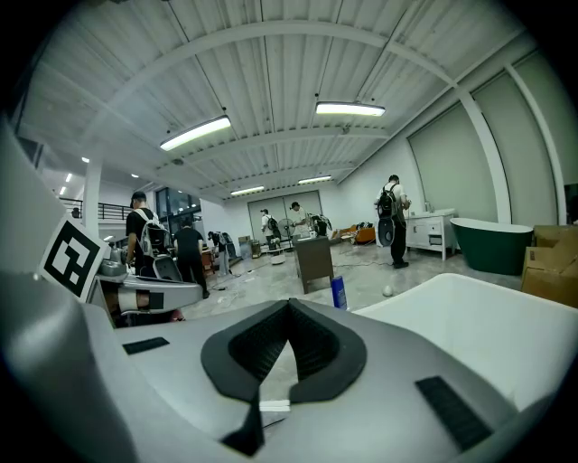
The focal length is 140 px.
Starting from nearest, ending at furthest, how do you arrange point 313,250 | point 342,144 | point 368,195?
point 313,250 → point 342,144 → point 368,195

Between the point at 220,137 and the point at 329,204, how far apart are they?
4.127 metres

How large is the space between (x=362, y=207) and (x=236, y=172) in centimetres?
430.3

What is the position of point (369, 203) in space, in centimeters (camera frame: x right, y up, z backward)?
(260.1, 98.3, -404.8)

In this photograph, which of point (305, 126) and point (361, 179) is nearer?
point (305, 126)

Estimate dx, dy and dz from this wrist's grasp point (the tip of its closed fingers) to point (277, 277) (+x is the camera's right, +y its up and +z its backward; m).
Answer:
(-0.248, -0.845, -2.594)

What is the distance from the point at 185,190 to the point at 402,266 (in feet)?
17.705

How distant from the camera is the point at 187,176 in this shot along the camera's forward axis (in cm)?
301.6

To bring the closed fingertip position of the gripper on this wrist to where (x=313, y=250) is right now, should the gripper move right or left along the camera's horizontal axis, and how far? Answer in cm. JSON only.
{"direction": "right", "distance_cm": 32.3}

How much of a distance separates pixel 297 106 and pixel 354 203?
13.044ft

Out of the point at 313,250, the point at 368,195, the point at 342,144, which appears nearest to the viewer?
the point at 313,250

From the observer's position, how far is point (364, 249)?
354.5 centimetres

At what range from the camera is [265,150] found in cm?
287.6

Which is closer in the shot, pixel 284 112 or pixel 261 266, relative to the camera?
pixel 284 112

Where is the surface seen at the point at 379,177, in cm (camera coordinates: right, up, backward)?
(255.3, 158.0, -333.7)

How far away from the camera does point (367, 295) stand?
4.668ft

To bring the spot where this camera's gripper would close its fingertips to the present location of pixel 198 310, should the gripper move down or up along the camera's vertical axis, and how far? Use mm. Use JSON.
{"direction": "down", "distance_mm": 1086}

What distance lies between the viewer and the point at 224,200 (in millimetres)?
4885

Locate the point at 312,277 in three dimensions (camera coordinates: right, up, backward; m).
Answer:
(0.311, -0.605, -1.811)

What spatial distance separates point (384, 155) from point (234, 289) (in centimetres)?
474.7

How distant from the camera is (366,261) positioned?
8.383 feet

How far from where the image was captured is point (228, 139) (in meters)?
2.199

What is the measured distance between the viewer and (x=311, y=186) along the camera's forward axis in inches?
195.57

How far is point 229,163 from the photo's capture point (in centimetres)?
303.7

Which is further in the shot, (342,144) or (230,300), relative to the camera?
(342,144)

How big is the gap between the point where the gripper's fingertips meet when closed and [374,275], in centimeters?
227.1

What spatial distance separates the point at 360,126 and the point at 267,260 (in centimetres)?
441.5
